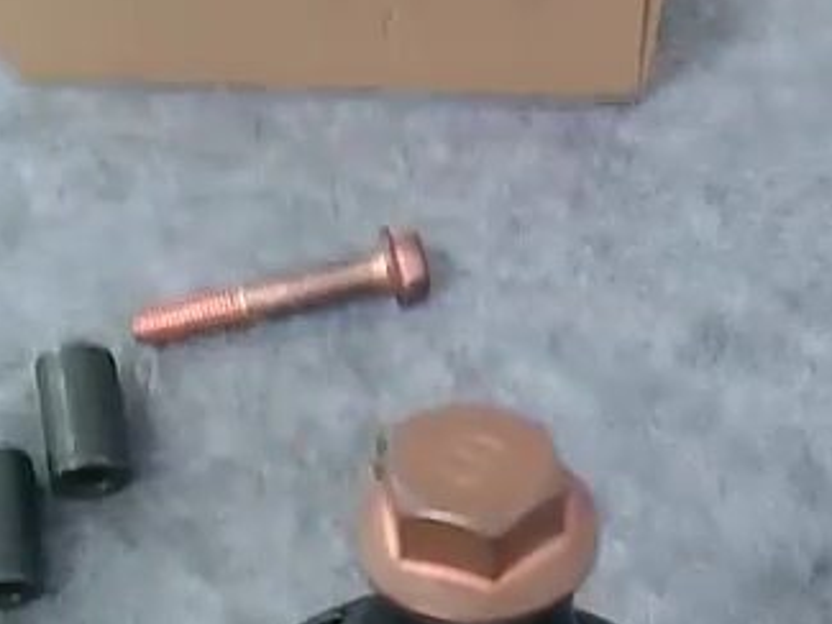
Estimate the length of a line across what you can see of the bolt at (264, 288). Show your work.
Real size: about 7.0 cm
Edge pixels: (151, 306), (427, 263)
Size in pixels = sqrt((427 - 151)^2 + (306 - 263)^2) = 279 px
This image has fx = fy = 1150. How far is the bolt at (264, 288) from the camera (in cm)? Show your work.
Depth = focal length * real size / size in pixels = 1150 * 7.0 / 279 = 28.9 cm
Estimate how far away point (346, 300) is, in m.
0.290
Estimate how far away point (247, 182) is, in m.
0.316
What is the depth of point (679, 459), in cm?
27.4
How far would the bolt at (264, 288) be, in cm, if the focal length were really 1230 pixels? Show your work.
Depth = focal length * real size / size in pixels = 1230 * 7.0 / 279 = 30.9 cm
